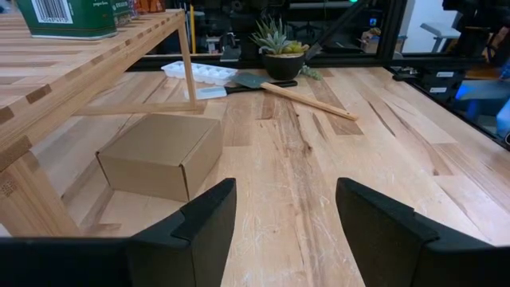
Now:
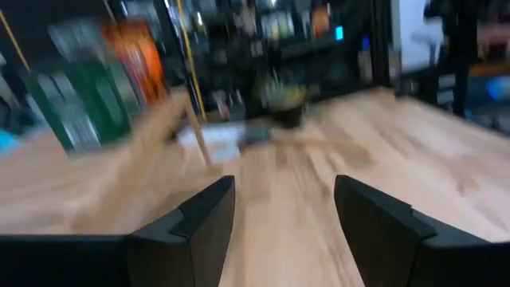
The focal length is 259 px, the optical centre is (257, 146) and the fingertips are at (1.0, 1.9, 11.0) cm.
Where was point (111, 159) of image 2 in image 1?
[85, 50]
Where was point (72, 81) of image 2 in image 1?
out of view
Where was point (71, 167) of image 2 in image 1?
[32, 44]
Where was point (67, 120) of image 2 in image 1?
out of view
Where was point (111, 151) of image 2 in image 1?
[87, 40]
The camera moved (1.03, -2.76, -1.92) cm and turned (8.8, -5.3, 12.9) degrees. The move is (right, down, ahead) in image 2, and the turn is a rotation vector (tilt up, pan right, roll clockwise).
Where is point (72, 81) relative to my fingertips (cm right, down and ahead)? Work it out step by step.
In image 1: out of view, so can't triangulate
Depth ~ 22.3 cm
Right of the camera ~ -16.2 cm
Down from the camera ~ -5.7 cm
Offset = (right, down, depth) - fingertips = (-16.2, -5.7, 22.3) - (1.0, 1.9, 11.0) = (-17.2, -7.6, 11.3) cm
If I closed now, would that point be between the fingertips? no
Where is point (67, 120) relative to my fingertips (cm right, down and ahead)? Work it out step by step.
In image 1: out of view, so can't triangulate
Depth ~ 23.3 cm
Right of the camera ~ -17.4 cm
Down from the camera ~ -2.4 cm
Offset = (right, down, depth) - fingertips = (-17.4, -2.4, 23.3) - (1.0, 1.9, 11.0) = (-18.4, -4.3, 12.3) cm
If I closed now, would that point be between the fingertips? no
